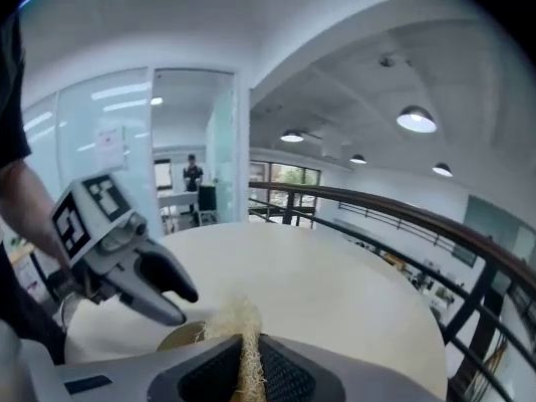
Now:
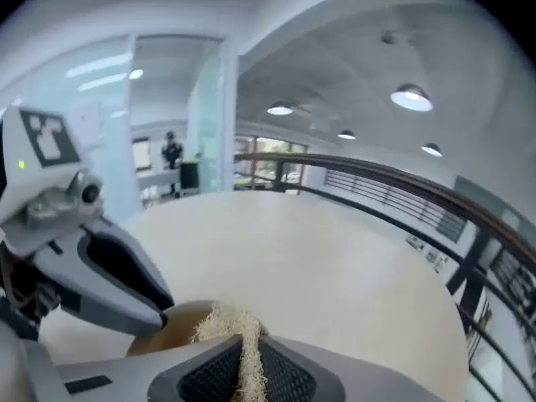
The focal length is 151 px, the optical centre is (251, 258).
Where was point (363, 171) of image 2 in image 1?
[370, 204]
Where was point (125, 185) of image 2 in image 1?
[148, 203]
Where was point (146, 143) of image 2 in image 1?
[167, 164]
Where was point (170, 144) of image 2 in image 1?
[191, 166]
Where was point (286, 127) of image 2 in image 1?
[299, 153]
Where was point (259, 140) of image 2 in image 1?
[274, 165]
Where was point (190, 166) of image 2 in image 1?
[208, 189]
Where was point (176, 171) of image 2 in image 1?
[195, 193]
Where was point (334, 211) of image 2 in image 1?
[338, 247]
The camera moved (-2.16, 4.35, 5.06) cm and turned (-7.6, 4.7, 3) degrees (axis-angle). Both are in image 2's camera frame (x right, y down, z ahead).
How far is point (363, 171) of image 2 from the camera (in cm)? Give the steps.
Same point in image 1: (370, 204)
Lens distortion: too large to triangulate
Depth ≈ 59.9 cm
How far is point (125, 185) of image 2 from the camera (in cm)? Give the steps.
Same point in image 1: (148, 203)
Lens distortion: too large to triangulate
Depth ≈ 106.5 cm
